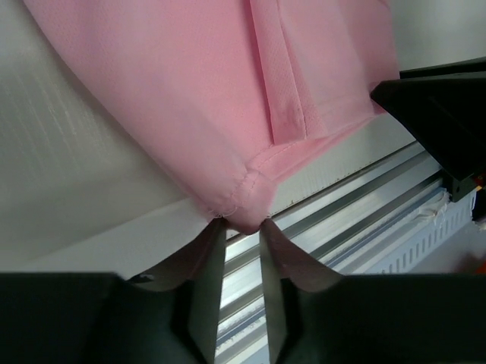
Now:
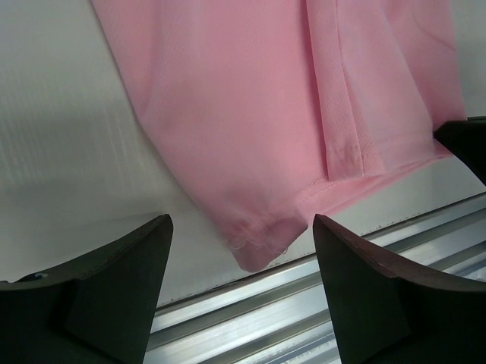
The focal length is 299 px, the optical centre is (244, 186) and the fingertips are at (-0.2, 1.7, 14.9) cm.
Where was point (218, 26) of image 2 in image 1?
out of view
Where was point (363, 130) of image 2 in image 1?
[304, 91]
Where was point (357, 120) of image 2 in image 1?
[298, 82]
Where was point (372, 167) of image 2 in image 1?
[314, 130]
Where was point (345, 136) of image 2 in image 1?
[287, 99]
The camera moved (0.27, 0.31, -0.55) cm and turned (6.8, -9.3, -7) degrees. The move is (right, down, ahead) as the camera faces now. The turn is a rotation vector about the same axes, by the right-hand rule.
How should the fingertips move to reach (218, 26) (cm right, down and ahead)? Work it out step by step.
Match in image 1: out of view, so can't triangulate
Depth ≈ 14.7 cm
Right of the camera = (x - centre x) · depth / focal length = (218 - 244) · 14.7 / 299 = -1.3 cm
Down from the camera = (y - centre y) · depth / focal length = (26 - 186) · 14.7 / 299 = -7.9 cm
Offset = (right, down, depth) - fingertips = (-1.3, -7.9, 14.7) - (-0.2, 1.7, 14.9) = (-1.1, -9.6, -0.2) cm
Is that point where the fingertips would close? no
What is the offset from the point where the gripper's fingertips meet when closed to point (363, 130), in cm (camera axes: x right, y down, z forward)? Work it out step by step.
Match in image 1: (304, 91)
Lens distortion: small
Without the rotation = (304, 91) rotated by (-6.8, 9.3, 7) degrees = (363, 136)
Disparity in y = 136 - 130 = 6 px, too small to triangulate
Depth ≈ 17.9 cm
Right of the camera = (x - centre x) · depth / focal length = (363 - 244) · 17.9 / 299 = 7.1 cm
Down from the camera = (y - centre y) · depth / focal length = (130 - 186) · 17.9 / 299 = -3.4 cm
Offset = (right, down, depth) - fingertips = (7.1, -3.4, 17.9) - (-0.2, 1.7, 14.9) = (7.3, -5.1, 3.0) cm
Is that point where the fingertips would close? no
